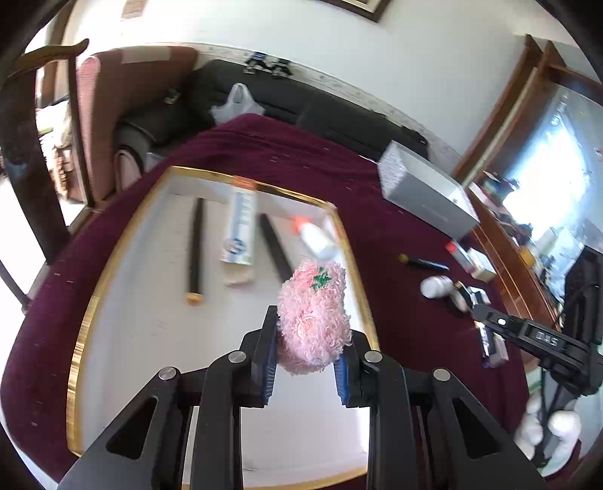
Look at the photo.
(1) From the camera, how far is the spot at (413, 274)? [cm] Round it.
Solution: 37
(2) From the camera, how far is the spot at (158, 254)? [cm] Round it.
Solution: 20
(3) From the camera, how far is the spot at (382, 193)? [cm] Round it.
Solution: 55
